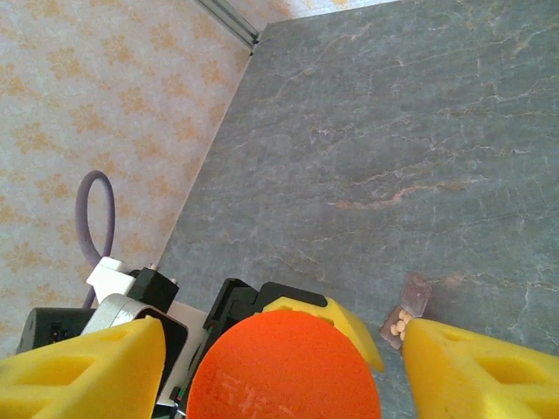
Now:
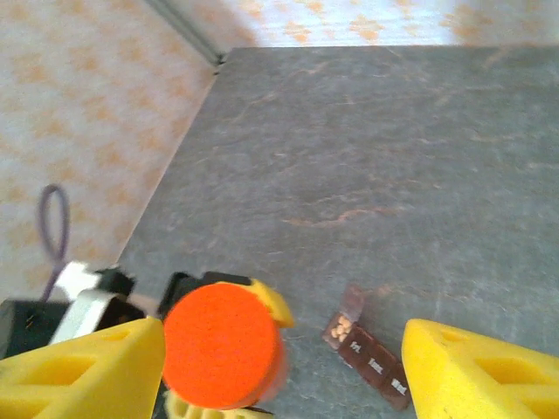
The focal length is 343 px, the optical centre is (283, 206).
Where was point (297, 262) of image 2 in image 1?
[347, 249]
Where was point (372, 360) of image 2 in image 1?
hidden
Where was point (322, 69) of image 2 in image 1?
[366, 31]
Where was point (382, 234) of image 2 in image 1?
[447, 213]
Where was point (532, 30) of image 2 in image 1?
out of view
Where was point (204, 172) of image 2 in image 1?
[243, 157]
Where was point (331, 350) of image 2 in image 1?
[391, 349]
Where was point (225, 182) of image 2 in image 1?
[265, 166]
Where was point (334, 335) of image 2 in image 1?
[393, 332]
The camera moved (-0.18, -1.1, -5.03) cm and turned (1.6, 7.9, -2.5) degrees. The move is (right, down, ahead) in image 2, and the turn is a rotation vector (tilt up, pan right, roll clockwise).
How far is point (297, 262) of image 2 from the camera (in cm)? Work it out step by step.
In image 1: (347, 249)
Lens distortion: small
With the camera's turn undone = (347, 249) rotated by (-1.6, -7.9, 2.5) degrees = (297, 260)
Parallax in y = 260 - 262 = -2 px, too small to triangulate
Estimated depth ≈ 48.2 cm
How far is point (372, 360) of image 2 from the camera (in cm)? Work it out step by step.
In image 1: hidden, so can't triangulate
Estimated depth ≈ 36.1 cm
